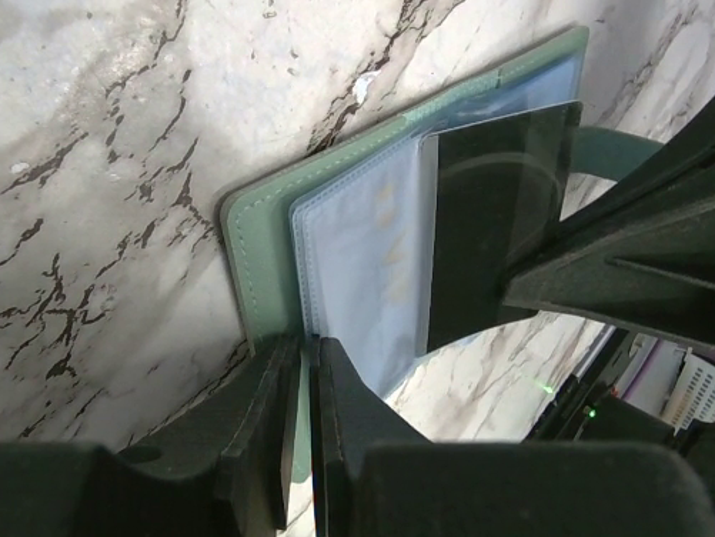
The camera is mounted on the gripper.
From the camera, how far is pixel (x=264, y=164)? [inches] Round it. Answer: Approximately 5 inches.
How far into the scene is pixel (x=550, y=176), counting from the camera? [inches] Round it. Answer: Somewhere near 7 inches.
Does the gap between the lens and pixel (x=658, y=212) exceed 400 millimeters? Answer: no
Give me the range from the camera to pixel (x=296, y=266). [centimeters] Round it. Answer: Pixel (x=296, y=266) sits about 14 centimeters away.
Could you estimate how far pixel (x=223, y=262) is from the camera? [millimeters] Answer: Somewhere near 128 millimeters.
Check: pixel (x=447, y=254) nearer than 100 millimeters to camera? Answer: no
